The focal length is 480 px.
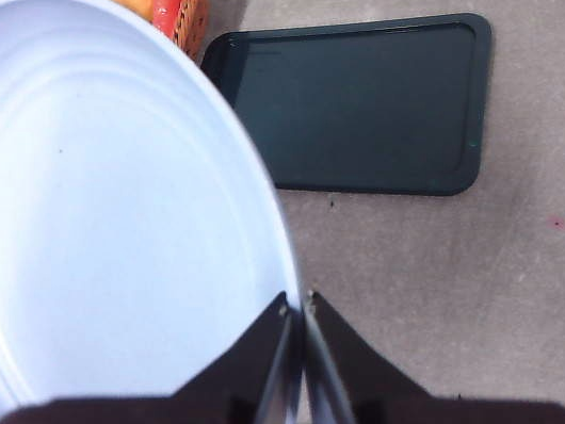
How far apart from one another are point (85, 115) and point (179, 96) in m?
0.042

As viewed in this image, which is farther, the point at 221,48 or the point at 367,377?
the point at 221,48

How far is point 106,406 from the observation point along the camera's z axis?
0.057 m

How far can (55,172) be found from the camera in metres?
0.180

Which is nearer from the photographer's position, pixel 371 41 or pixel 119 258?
pixel 119 258

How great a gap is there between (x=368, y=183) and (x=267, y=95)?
0.461ft

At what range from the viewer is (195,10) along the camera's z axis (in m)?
0.468

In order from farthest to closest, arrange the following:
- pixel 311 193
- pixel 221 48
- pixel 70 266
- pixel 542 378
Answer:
pixel 221 48 → pixel 311 193 → pixel 542 378 → pixel 70 266

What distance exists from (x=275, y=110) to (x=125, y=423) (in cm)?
40.0

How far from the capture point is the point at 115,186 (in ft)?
0.553

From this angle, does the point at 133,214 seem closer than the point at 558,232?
Yes

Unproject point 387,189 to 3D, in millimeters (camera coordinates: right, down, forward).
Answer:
(81, -18, 366)

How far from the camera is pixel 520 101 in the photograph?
36.0 cm

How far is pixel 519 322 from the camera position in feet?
1.005

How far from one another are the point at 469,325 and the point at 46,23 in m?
0.289

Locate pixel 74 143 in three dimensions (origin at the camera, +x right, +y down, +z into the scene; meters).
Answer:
(-0.074, -0.024, 0.173)

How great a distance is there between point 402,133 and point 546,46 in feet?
0.421

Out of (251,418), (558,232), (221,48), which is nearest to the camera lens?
(251,418)

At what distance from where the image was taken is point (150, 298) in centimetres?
16.9

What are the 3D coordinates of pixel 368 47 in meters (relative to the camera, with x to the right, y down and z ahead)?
(0.076, -0.147, 0.426)

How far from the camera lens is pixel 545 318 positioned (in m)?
0.302

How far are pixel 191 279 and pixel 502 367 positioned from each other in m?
0.231

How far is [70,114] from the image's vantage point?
0.170 meters
